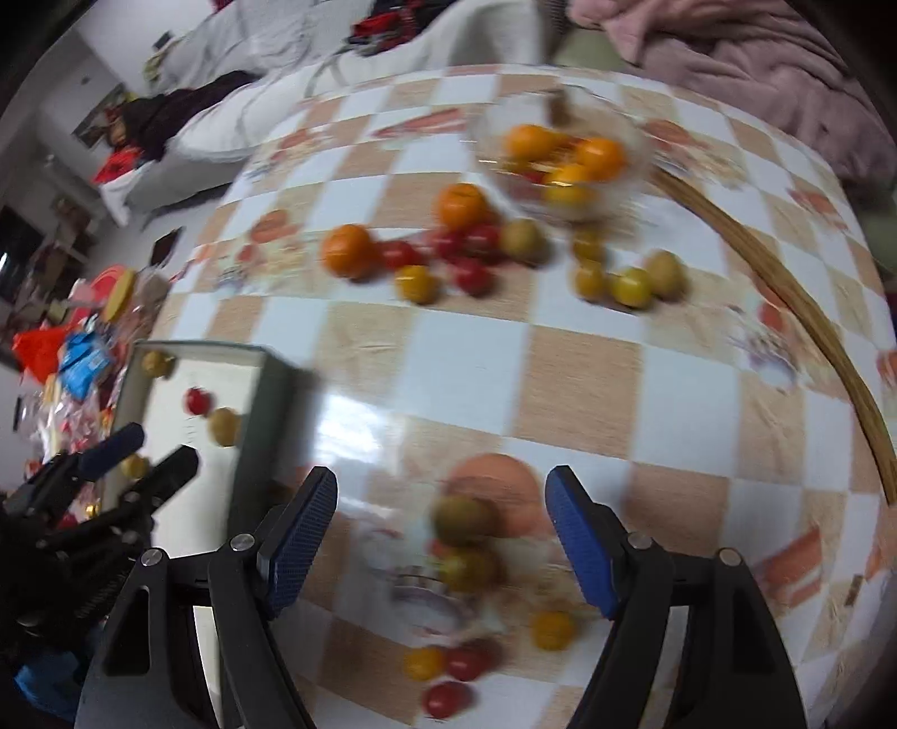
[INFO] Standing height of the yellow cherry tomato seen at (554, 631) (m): 0.018
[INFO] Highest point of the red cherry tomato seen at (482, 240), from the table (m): 0.019
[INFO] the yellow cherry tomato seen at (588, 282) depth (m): 0.168
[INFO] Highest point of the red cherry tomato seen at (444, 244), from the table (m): 0.016
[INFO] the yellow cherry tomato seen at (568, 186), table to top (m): 0.049
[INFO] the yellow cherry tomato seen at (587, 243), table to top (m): 0.019
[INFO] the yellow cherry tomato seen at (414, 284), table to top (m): 0.018
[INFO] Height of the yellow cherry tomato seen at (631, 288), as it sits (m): 0.018
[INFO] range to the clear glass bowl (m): 0.191
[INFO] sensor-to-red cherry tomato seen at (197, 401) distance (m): 0.211
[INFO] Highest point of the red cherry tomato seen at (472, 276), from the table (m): 0.016
